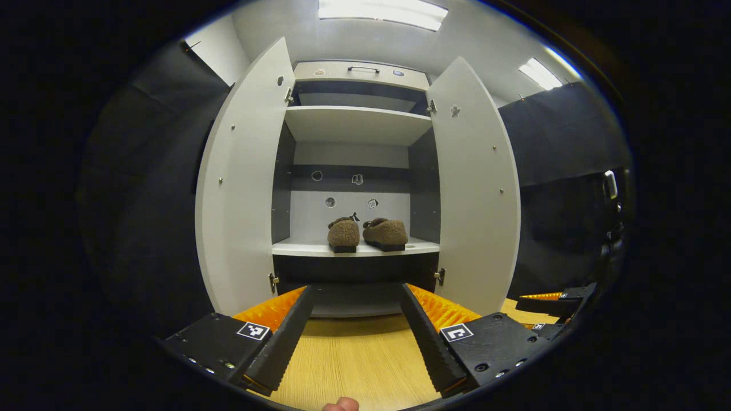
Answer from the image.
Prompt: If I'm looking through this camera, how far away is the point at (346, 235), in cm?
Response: 36.0 cm

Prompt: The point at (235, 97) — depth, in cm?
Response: 16.4 cm

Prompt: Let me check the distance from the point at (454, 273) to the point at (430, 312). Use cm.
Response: 32.3 cm

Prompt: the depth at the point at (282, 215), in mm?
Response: 529 mm

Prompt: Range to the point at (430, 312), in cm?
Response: 9.6 cm

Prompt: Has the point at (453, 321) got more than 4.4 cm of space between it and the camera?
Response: yep

